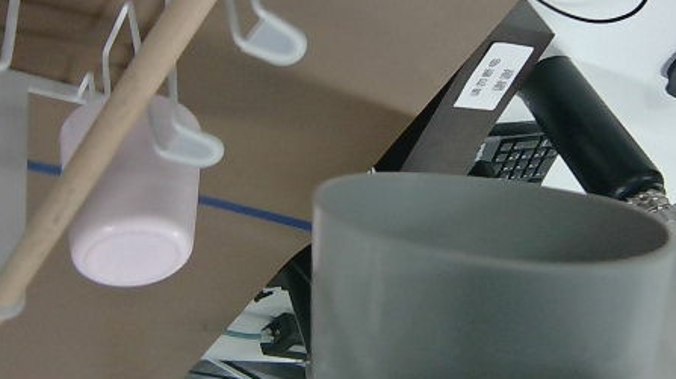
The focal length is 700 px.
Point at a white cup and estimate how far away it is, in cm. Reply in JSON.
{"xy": [487, 311], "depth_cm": 9.7}
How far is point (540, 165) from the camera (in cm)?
88.0
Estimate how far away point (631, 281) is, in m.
0.10
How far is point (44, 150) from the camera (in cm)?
48.5
